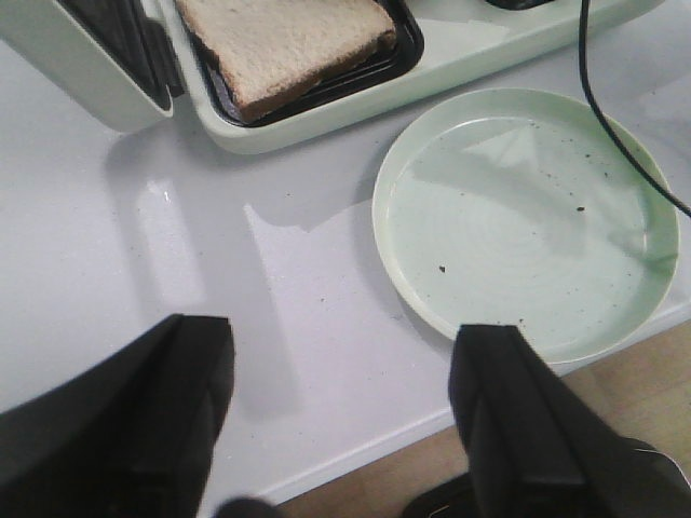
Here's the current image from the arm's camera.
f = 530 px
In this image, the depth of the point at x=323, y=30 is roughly 32.1 centimeters.
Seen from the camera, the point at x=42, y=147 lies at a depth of 38.5 centimeters.
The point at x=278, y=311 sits 33.4 centimeters from the camera.
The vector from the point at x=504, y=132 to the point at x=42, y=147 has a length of 32.9 centimeters.
